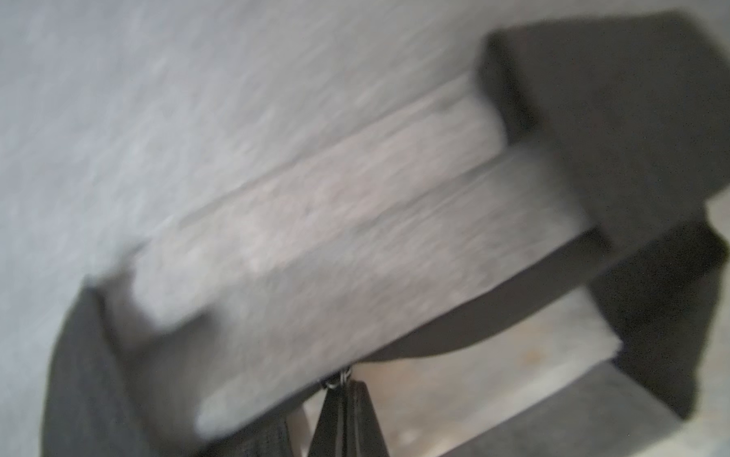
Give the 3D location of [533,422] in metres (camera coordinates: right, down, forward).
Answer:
(0.060, 0.065, 0.102)

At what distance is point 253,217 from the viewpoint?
0.238 feet

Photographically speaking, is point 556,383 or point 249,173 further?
point 556,383

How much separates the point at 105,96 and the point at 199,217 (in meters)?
0.04

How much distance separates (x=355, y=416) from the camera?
0.07 meters

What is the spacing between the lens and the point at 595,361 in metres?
0.10

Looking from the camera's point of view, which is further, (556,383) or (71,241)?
(556,383)

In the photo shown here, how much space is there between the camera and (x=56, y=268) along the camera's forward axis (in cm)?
7.5

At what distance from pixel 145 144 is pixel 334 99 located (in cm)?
5.4

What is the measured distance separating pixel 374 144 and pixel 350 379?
0.07m

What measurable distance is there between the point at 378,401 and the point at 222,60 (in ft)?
0.36

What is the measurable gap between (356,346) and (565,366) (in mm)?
77

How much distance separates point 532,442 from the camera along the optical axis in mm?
100

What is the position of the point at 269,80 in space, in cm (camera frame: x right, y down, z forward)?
(-2.6, -3.7, 7.3)

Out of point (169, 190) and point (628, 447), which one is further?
point (628, 447)

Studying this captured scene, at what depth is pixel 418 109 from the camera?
0.07 meters

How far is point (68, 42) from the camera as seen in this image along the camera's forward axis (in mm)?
71

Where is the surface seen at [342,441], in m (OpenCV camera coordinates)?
(-0.006, 0.048, 0.066)

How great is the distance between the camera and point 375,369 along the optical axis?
3.81 inches

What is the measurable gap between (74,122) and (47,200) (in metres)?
0.02

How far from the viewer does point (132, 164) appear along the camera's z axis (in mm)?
73
